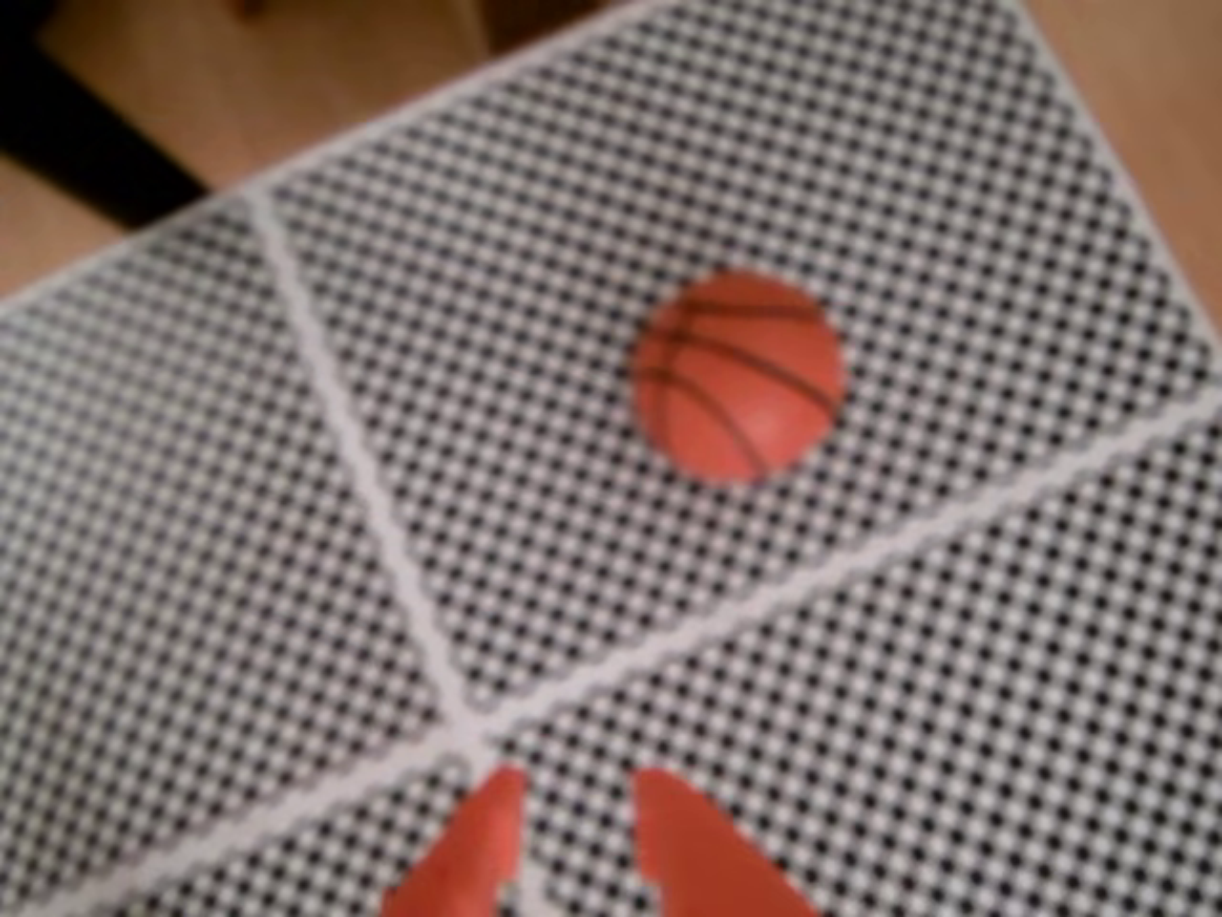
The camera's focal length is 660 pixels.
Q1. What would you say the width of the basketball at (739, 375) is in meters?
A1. 0.055 m

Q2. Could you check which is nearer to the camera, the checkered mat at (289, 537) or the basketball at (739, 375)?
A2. The basketball

